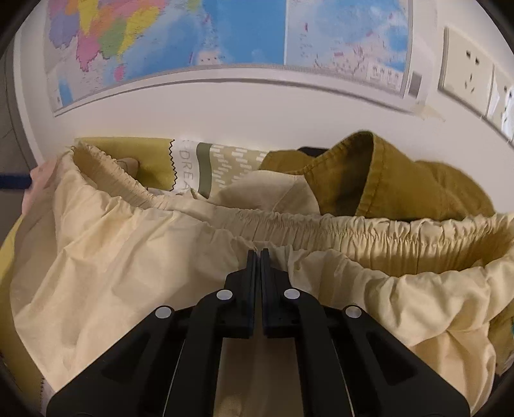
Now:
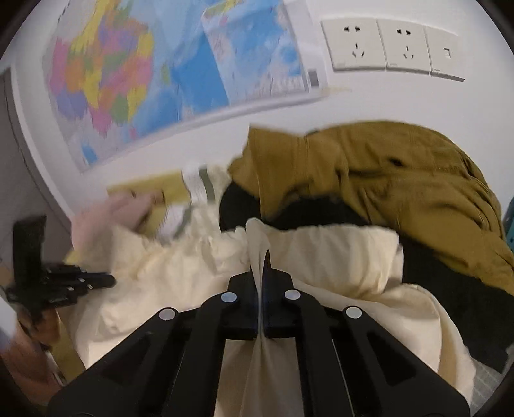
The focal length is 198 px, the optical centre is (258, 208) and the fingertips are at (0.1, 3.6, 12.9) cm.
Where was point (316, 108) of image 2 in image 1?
[402, 123]
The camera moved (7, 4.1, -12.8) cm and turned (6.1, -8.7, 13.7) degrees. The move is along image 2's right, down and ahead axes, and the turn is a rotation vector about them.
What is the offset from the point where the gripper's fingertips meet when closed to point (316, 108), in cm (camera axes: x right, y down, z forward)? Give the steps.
Same point in image 1: (402, 123)
Lens distortion: too large to triangulate
Depth by eye ~ 28.3 cm
Right of the camera ~ 9.6 cm
Down from the camera ~ -16.4 cm
From the fingertips = (right, down, depth) - fingertips = (9.6, -16.4, 28.3) - (0.1, 3.6, 12.9) = (9.5, -20.0, 15.4) cm
Is that point where the fingertips would close? no
